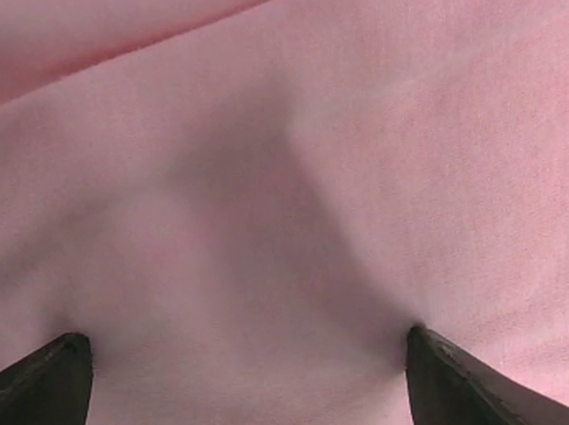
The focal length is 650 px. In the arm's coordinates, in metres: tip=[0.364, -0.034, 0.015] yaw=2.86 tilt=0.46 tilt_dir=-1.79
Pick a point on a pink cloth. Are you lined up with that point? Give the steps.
Pink cloth: at (230, 124)
Where the gripper would land: (245, 347)
Gap right in the picture ≈ -0.003 m
Gap up in the picture ≈ 0.052 m
Picture right, in the arm's axes = (cos(yaw), sin(yaw)) = (cos(2.86), sin(2.86)) = (-0.961, 0.278)
Picture up, in the arm's axes = (-sin(yaw), cos(yaw)) = (-0.278, -0.961)
Move = gap right · picture right + gap up · picture up = -0.003 · (-0.961, 0.278) + 0.052 · (-0.278, -0.961) = (-0.012, -0.051) m
Target = tip + move = (0.364, -0.034) + (-0.012, -0.051) = (0.352, -0.085) m
Distance to move = √((-0.012)² + (-0.051)²) = 0.052 m
Lined up (within 0.02 m)? 0.052 ≥ 0.02, so no
